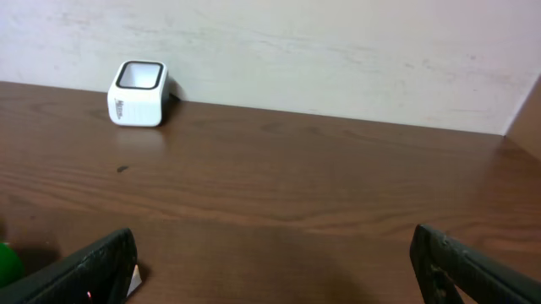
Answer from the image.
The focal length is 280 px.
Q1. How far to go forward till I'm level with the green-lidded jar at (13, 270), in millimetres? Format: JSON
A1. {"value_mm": 81}

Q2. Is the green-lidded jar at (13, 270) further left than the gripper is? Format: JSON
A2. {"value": true}

